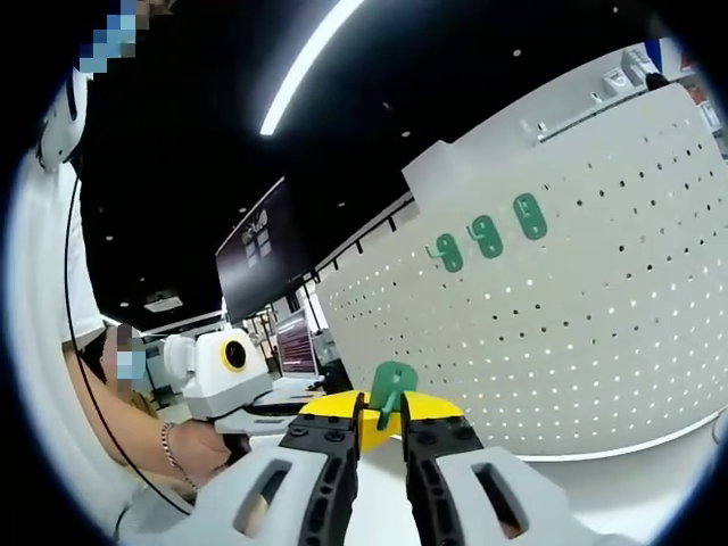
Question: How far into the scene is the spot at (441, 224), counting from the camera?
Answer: 0.265 meters

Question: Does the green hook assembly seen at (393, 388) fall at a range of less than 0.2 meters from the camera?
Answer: Yes

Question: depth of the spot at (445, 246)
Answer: 0.268 meters

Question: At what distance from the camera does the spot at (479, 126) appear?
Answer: 2.196 meters

